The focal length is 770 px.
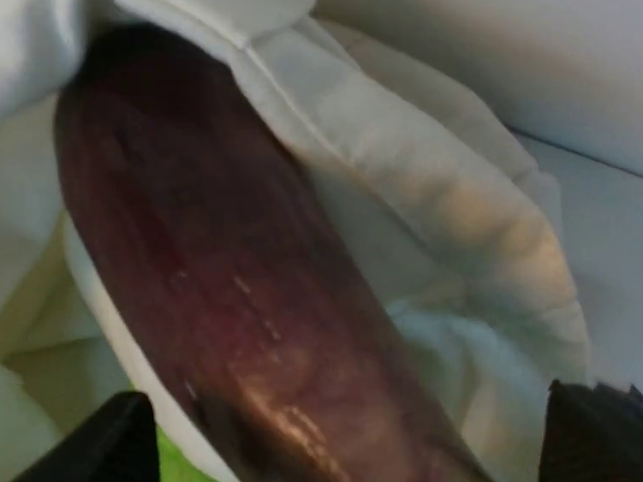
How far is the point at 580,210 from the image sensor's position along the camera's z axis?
28.0cm

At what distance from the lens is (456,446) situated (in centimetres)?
10.1

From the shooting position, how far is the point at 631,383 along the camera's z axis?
0.265m

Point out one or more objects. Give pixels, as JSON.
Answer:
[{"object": "eggplant", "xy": [245, 298]}]

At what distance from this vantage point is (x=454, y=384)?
0.598 ft
